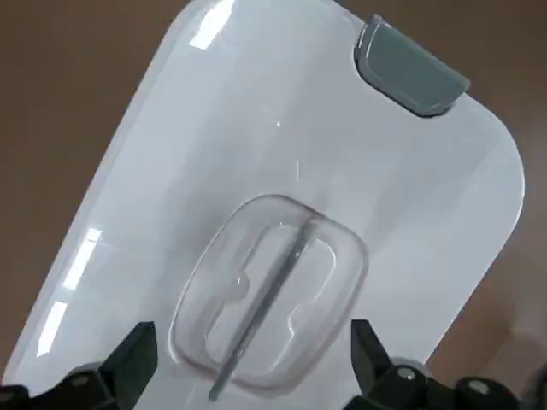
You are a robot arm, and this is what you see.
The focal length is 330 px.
Who's closer to the camera, point <390, 398> or point <81, 187>? Answer in a sentence.
Comparing how far point <390, 398> and point <81, 187> are from the camera, the nearer is point <390, 398>.
How far away does point <352, 202> sit from the point where this was shot? Roughly is fine. Answer in a sentence.
The picture puts point <352, 202> at a depth of 188 millimeters.
Find the distance between the white lid at <402, 196> and the camera. Roughly is fine. Answer in a sentence.
The depth at the white lid at <402, 196> is 191 millimeters.
I'd like the distance from the camera to point <374, 168>. Roughly is fine. Answer in a sentence.
Relative to the camera, point <374, 168> sits at a depth of 185 millimeters.
Can you tell how far point <415, 229> is from the camera? Roughly is fine. Answer in a sentence.
The picture puts point <415, 229> at a depth of 196 millimeters.
